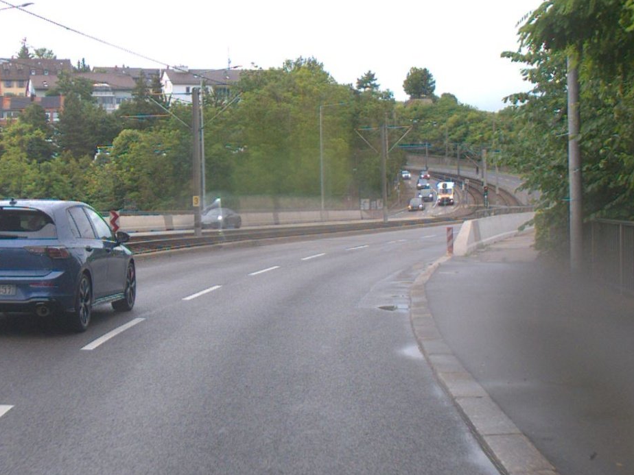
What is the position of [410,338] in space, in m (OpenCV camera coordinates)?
(1.00, 1.05, 12.19)

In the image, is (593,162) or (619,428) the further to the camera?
(593,162)

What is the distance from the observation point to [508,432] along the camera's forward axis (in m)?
7.36

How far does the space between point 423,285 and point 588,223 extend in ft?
10.5

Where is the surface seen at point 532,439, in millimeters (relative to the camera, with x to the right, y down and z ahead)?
(1355, 1215, 7253)

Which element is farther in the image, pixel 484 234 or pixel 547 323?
pixel 484 234

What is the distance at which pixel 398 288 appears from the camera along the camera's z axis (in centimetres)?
1896

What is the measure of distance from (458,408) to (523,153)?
37.0 ft

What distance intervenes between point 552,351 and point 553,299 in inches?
187

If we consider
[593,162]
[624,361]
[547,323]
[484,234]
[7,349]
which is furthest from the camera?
[484,234]

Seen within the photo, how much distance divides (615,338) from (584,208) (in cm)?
619

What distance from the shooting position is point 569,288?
17.2m

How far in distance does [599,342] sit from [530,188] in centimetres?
774

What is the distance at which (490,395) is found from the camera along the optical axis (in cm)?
873

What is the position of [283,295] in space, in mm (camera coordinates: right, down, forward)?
(-552, 878, 17722)

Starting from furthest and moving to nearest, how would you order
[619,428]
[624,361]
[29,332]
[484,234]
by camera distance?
[484,234], [29,332], [624,361], [619,428]

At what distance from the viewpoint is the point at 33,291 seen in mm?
11197

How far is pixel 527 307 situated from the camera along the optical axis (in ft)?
48.0

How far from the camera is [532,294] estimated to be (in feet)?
53.2

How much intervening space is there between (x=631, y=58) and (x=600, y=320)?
10.5 feet

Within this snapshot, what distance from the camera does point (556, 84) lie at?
18.5m

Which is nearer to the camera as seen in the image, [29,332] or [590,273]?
[29,332]

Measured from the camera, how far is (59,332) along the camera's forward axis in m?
11.9
